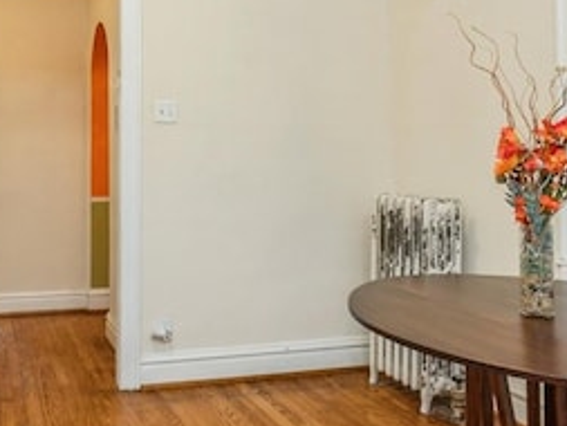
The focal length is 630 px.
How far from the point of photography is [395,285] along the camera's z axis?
79.6 inches

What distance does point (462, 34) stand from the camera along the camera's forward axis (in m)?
3.13

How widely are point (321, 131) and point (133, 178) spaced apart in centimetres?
106

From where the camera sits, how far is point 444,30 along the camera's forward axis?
10.6 ft

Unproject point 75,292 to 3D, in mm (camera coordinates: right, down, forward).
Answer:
(-1581, 603, 4570)

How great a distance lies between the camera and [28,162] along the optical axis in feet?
14.4

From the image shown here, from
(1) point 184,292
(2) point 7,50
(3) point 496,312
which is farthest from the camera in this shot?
(2) point 7,50

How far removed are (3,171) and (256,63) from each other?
2226mm

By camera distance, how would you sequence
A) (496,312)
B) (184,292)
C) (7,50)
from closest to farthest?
(496,312)
(184,292)
(7,50)

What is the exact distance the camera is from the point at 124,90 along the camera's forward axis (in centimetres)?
295

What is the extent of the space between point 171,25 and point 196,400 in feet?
5.98

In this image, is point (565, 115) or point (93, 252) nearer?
point (565, 115)

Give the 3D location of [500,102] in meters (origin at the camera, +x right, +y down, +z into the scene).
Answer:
(0.89, -0.49, 2.94)

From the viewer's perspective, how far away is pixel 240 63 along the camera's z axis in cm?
322

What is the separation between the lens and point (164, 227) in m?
3.09

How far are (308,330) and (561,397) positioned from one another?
1.79m

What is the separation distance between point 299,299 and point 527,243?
1.79m

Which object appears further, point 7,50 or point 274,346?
point 7,50

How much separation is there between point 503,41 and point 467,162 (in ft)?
1.82

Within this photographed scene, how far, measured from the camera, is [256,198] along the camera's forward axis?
3.32 metres

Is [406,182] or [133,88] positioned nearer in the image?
[133,88]

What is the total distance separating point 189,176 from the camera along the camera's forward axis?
3.13m

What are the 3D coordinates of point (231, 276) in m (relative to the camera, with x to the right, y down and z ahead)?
(-0.29, 0.32, 3.28)
